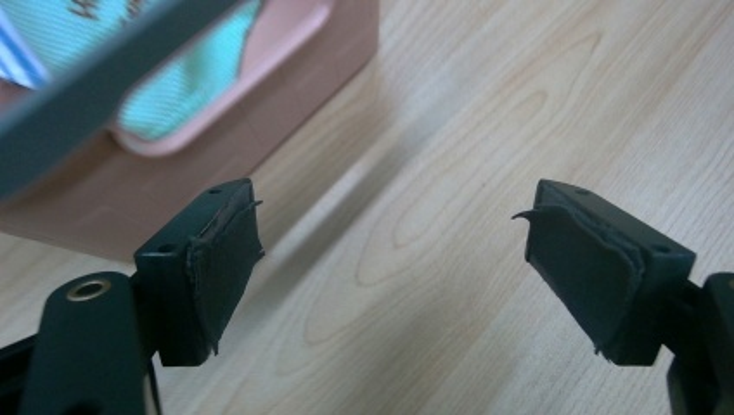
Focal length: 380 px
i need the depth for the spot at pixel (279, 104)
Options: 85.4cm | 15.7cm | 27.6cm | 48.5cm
15.7cm
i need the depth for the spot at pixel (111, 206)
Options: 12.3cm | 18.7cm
12.3cm
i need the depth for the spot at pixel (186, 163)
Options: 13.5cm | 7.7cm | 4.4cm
13.5cm
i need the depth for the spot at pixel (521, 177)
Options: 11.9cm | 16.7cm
16.7cm
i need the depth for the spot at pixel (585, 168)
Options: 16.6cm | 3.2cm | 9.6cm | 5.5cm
16.6cm
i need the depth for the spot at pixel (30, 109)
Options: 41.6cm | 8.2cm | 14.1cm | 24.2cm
8.2cm
